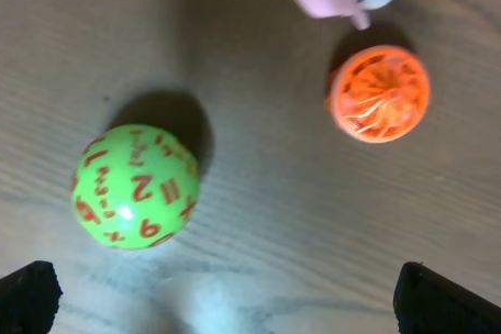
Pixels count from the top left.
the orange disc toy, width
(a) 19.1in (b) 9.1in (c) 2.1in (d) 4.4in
(c) 2.1in
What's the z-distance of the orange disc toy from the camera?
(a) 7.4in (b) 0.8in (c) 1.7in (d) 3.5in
(a) 7.4in
